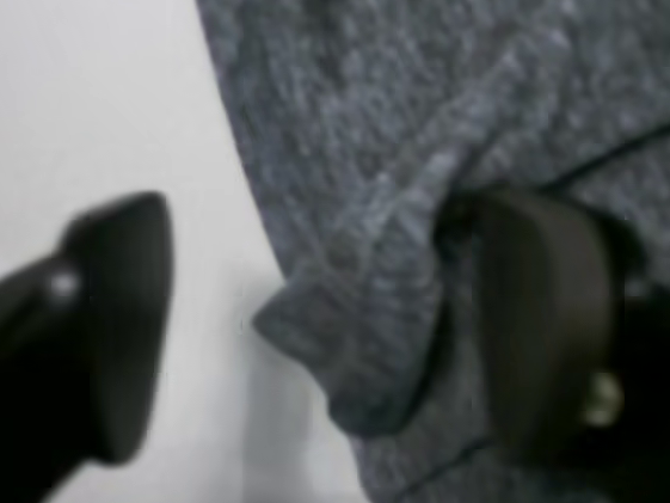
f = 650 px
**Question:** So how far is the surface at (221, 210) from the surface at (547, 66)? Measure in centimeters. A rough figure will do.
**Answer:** It comes to 8 cm.

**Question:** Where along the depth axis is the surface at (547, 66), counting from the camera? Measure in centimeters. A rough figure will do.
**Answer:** 12 cm, roughly.

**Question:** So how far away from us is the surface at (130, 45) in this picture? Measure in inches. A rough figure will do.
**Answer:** Maybe 6 in.

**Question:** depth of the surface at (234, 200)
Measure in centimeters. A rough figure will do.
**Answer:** Approximately 16 cm.

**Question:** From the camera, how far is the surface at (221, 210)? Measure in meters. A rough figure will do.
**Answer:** Maybe 0.16 m.

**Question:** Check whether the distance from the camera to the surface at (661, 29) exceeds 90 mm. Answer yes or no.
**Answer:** yes

